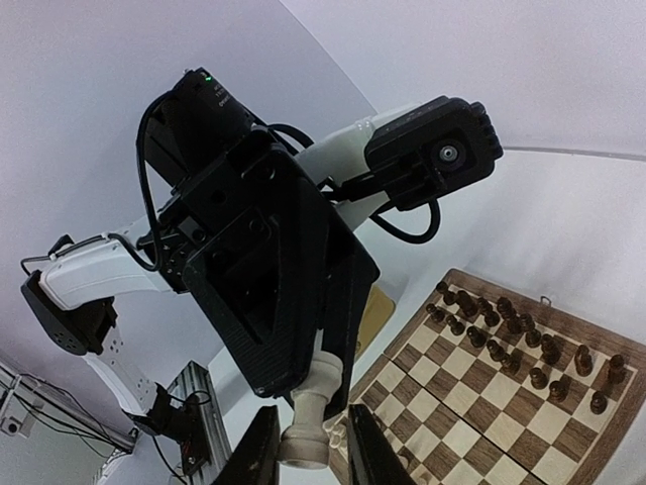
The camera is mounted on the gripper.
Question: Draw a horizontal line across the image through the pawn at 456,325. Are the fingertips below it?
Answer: Yes.

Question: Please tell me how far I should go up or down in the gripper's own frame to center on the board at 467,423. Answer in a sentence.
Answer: The end-effector-frame vertical offset from the gripper line to the board at 467,423 comes out to 19.1 centimetres down.

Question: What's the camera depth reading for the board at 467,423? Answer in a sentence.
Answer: From the lens, the board at 467,423 is about 28.0 centimetres away.

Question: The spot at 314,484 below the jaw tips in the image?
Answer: Yes.

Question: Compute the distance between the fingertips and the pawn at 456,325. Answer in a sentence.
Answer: The distance separating the pawn at 456,325 from the fingertips is 31.4 centimetres.

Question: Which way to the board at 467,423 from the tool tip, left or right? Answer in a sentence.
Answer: To bring the tool in line with the board at 467,423, nudge it right.

